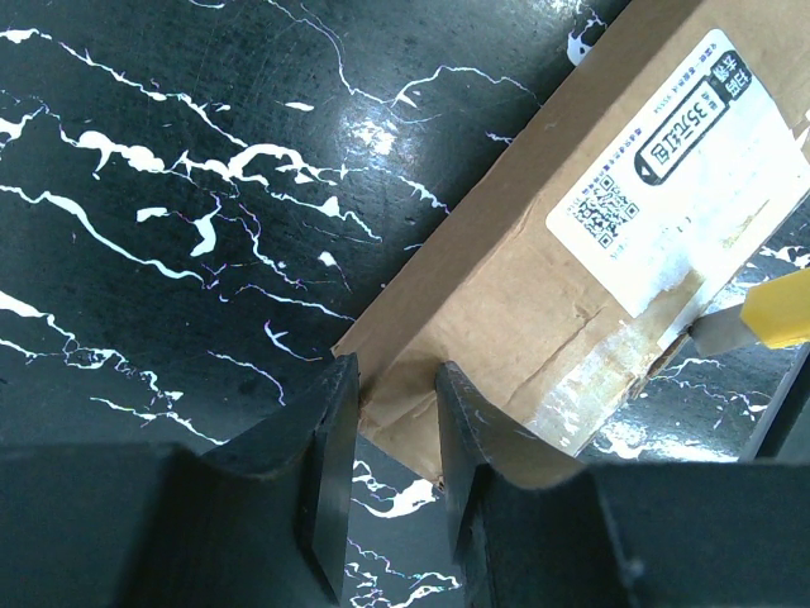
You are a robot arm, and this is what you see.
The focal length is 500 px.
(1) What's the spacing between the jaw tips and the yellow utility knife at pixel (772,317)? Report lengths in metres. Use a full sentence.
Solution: The yellow utility knife at pixel (772,317) lies roughly 0.106 m from the fingertips.
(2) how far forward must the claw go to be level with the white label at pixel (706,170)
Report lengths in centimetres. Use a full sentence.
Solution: For the fingertips to be even with the white label at pixel (706,170), the arm must advance 4.7 cm.
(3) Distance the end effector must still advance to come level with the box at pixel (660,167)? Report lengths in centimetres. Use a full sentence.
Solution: The approach-axis offset between the TCP and the box at pixel (660,167) is 4.5 cm.
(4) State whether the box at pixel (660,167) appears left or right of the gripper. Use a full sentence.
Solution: The side of the gripper that the box at pixel (660,167) is on is the right.
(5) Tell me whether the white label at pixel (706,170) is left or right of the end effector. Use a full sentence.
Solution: To bring the tool in line with the white label at pixel (706,170), nudge it right.
